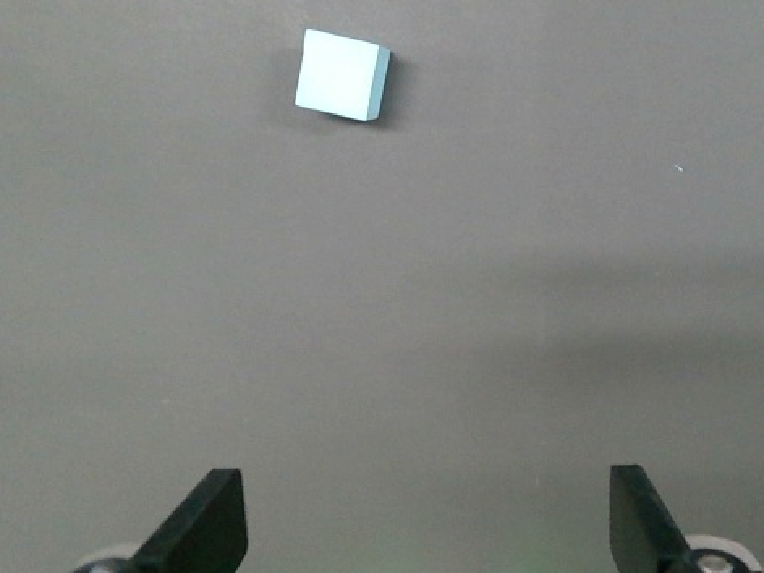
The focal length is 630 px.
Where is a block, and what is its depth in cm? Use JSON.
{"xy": [343, 68], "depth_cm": 48.1}
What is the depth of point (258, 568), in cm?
67.7
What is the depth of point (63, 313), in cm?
60.2
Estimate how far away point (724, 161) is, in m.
0.56
